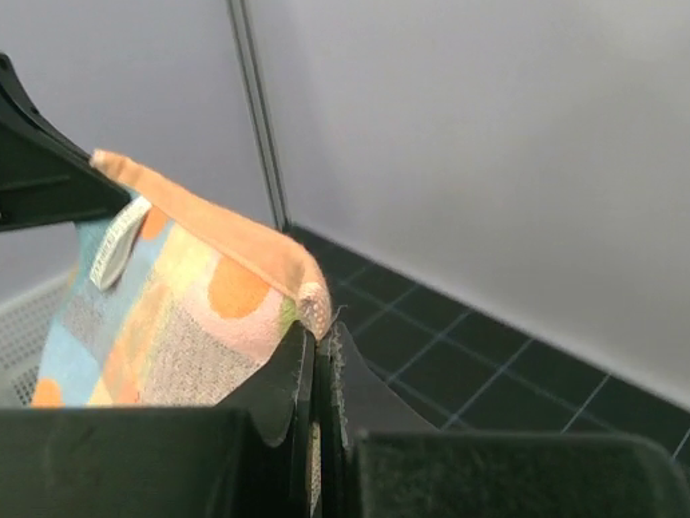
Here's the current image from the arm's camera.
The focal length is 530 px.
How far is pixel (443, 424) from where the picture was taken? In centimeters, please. 66 centimeters
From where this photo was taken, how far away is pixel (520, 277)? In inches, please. 30 inches
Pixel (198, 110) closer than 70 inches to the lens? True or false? True
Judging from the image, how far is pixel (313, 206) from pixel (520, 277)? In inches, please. 18 inches
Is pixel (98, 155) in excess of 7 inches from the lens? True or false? True
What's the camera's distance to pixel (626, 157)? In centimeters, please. 58 centimeters
